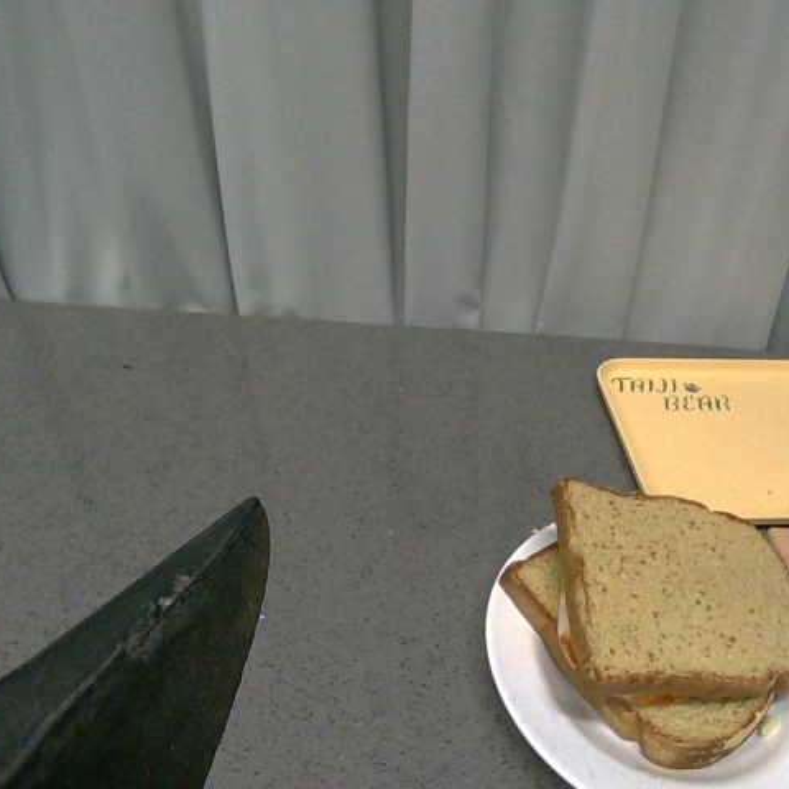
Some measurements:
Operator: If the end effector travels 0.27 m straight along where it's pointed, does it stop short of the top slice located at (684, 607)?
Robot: No
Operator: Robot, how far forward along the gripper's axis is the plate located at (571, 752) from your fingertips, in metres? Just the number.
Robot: 0.106
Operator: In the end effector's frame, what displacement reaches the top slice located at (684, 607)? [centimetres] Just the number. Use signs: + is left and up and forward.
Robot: [-9.7, -19.4, 16.2]
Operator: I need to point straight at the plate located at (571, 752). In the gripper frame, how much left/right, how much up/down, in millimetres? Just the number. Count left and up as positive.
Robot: [-34, -231]
